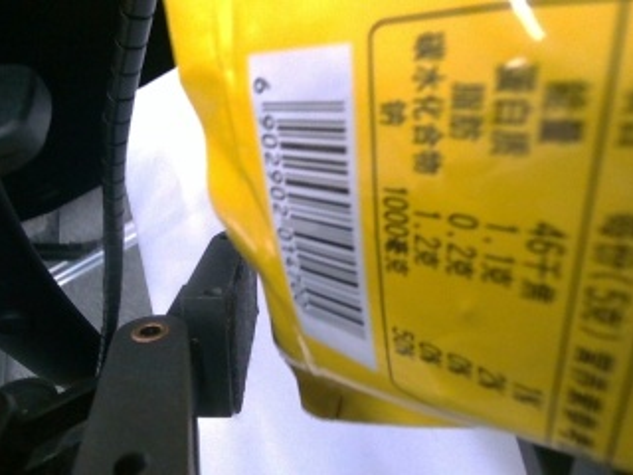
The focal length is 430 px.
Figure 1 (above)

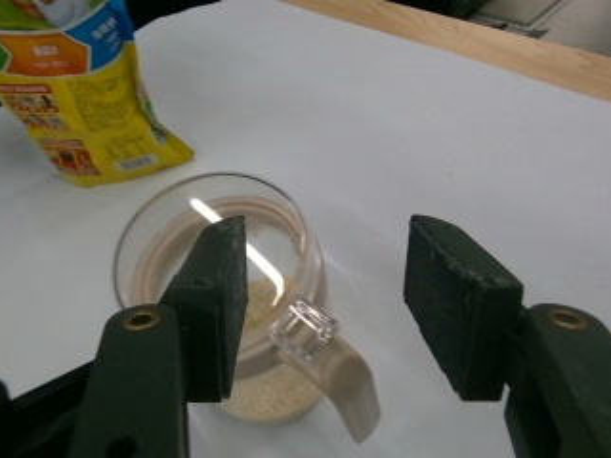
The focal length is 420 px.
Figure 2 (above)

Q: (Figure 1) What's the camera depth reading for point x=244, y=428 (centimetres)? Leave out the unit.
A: 17
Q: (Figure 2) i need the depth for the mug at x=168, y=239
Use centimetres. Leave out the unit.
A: 18
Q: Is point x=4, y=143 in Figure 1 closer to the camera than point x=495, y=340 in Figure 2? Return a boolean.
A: false
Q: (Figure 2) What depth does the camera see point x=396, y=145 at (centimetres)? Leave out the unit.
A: 32
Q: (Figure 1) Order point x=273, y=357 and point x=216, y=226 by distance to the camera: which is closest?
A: point x=273, y=357
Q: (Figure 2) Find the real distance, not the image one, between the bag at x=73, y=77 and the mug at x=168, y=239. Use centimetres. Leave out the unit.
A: 17
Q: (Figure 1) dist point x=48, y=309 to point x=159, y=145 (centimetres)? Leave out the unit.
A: 15
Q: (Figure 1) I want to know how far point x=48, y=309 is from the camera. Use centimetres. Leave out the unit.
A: 31
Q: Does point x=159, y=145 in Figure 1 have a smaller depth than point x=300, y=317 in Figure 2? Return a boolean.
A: false
